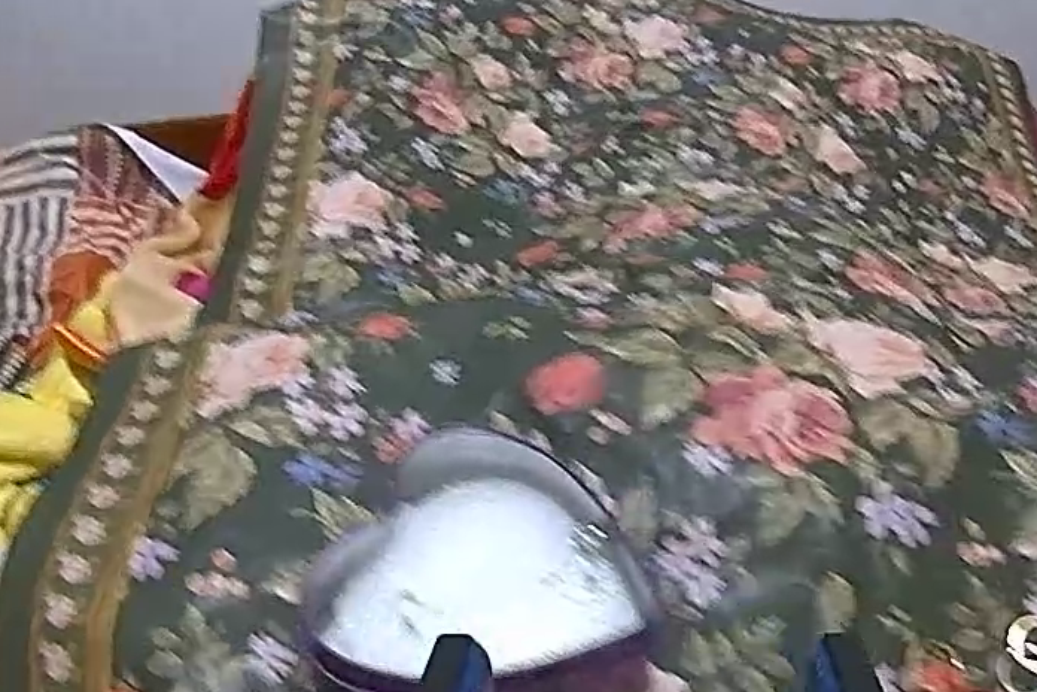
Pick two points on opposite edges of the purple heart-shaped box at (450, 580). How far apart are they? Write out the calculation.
Physical size ≈ 9.9 cm
Edge pixels: (314, 561), (658, 611)
Size in pixels = √((658 - 314)² + (611 - 561)²) = 348 px
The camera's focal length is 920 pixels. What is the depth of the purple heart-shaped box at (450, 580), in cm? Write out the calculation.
Distance from the camera = focal length · physical size / size in pixels = 920 · 9.9 / 348 = 26.2 cm
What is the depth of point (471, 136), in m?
0.64
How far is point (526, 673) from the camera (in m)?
0.23
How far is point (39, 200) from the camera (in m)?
0.80
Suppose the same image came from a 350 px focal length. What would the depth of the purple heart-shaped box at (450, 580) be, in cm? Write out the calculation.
Distance from the camera = focal length · physical size / size in pixels = 350 · 9.9 / 348 = 10.0 cm
